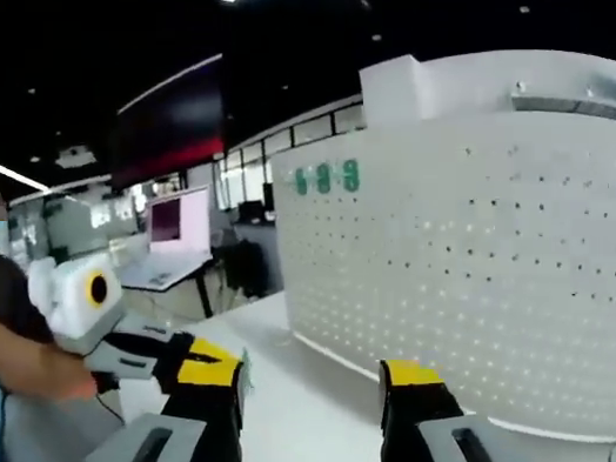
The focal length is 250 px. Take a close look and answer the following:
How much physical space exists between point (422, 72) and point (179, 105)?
2.682 metres

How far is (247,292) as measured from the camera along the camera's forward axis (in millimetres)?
2745

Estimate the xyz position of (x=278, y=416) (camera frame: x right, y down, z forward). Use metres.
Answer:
(-0.044, 0.264, 0.282)

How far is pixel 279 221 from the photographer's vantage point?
46.7cm

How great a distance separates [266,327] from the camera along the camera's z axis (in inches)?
21.54

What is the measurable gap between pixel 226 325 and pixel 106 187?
18.614 ft

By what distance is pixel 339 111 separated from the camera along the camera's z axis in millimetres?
3823

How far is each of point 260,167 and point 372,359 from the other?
5.047 metres

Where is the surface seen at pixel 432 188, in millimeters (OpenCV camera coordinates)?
(133, -47, 242)

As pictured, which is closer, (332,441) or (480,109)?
(332,441)

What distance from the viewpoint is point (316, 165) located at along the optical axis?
0.366m

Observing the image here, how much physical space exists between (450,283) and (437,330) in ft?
0.214

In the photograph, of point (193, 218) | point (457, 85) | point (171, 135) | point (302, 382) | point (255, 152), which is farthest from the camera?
point (255, 152)

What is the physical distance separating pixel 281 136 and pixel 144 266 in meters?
4.595

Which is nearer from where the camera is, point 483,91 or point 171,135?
point 171,135

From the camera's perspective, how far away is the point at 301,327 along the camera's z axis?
1.563ft

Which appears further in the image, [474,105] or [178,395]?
[474,105]

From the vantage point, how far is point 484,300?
0.209 m

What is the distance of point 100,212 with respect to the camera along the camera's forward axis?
3969 millimetres

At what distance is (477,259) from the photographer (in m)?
0.212

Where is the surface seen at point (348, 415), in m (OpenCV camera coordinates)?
(0.056, 0.255, 0.274)

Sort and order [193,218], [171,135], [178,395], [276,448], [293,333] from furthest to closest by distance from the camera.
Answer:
[193,218]
[171,135]
[293,333]
[276,448]
[178,395]

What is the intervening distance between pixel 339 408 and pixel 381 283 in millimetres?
193
